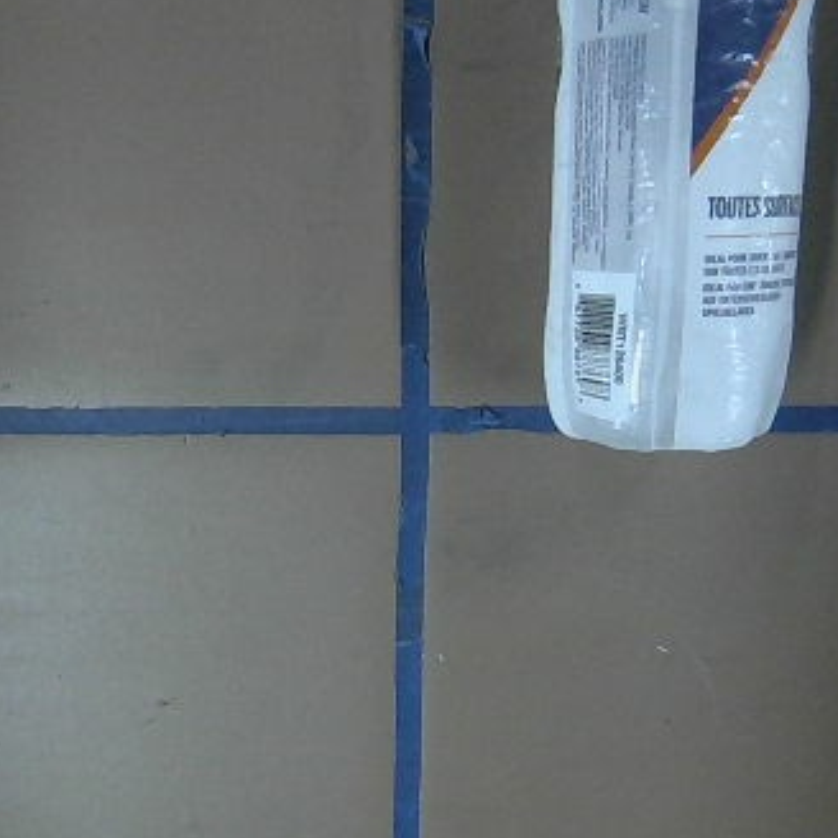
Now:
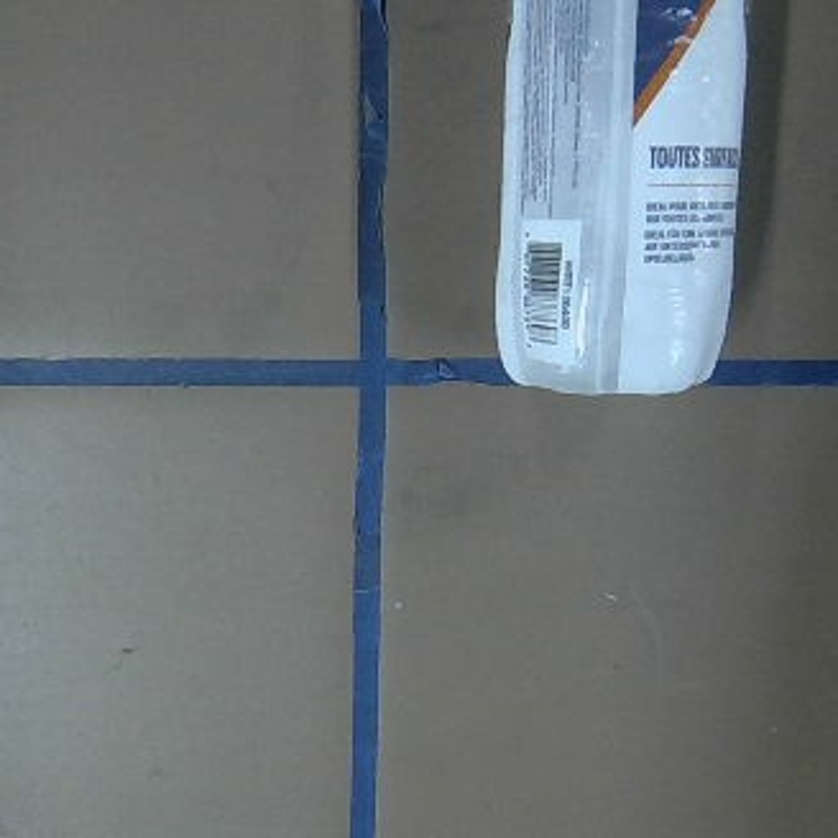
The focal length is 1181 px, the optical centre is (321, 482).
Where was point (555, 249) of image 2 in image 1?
[609, 302]
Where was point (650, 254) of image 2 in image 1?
[708, 307]
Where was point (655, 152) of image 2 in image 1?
[713, 202]
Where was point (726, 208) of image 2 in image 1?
[788, 257]
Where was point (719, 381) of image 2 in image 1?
[777, 429]
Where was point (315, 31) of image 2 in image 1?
[356, 72]
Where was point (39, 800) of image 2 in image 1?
out of view
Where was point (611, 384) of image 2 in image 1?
[666, 441]
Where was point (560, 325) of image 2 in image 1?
[613, 380]
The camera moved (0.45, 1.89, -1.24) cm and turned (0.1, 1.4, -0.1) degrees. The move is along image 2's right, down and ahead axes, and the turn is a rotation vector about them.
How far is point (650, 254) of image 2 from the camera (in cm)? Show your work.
In image 1: (708, 307)
Lens distortion: small
Without the rotation = (708, 307) rotated by (-0.1, -1.4, 0.1) degrees = (676, 311)
Disparity in y = 311 - 254 = 57 px
Pixels from centre = 311 - 482 = -171 px
Depth = (focal length × move down - pixels from centre × move ahead) / disparity = (1181 × 1.89 - (-171) × (-1.24)) / 57 = (2232.09 - 212.04) / 57 = 2020.05 / 57 = 35.4 cm
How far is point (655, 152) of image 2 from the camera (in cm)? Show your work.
In image 1: (713, 202)
Lens distortion: small
Without the rotation = (713, 202) rotated by (-0.1, -1.4, 0.1) degrees = (682, 207)
Disparity in y = 207 - 152 = 55 px
Pixels from centre = 207 - 482 = -275 px
Depth = (focal length × move down - pixels from centre × move ahead) / disparity = (1181 × 1.89 - (-275) × (-1.24)) / 55 = (2232.09 - 341) / 55 = 1891.09 / 55 = 34.4 cm
